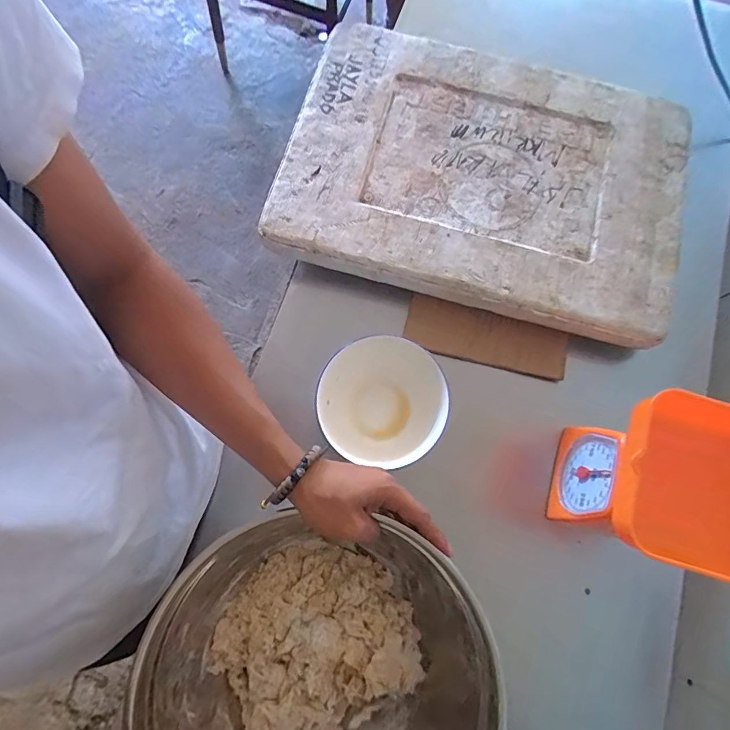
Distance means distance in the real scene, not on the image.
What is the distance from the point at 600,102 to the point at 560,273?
0.29m

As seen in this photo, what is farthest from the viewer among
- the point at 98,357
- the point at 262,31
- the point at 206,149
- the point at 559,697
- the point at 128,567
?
the point at 262,31

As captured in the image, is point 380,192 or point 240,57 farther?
point 240,57

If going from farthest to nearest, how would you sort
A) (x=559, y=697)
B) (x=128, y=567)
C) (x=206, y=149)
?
(x=206, y=149) > (x=559, y=697) > (x=128, y=567)

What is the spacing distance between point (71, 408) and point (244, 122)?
1.61 meters

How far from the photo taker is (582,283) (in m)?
0.58

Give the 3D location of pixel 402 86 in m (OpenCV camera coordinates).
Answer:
(0.056, -0.413, 0.660)

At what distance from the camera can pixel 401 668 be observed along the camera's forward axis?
1.519ft

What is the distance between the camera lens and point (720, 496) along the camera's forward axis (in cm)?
42.0

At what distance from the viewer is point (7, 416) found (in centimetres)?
23.5

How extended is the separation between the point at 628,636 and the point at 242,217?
1.49 m

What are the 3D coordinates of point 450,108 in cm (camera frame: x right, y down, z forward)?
(12.4, -37.4, 64.7)

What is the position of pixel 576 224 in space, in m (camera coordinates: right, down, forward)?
(0.290, -0.192, 0.608)

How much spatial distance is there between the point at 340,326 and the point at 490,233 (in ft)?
0.79

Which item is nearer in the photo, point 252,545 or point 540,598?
point 252,545

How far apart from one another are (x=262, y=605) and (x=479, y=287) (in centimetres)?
45.3

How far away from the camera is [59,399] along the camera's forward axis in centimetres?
27.4

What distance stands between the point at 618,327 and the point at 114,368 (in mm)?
562

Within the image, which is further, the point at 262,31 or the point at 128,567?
the point at 262,31

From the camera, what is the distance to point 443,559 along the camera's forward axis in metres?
0.41

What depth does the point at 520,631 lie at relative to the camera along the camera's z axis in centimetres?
57.2

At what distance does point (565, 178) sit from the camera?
24.70 inches

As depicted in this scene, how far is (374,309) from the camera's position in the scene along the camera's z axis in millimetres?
648
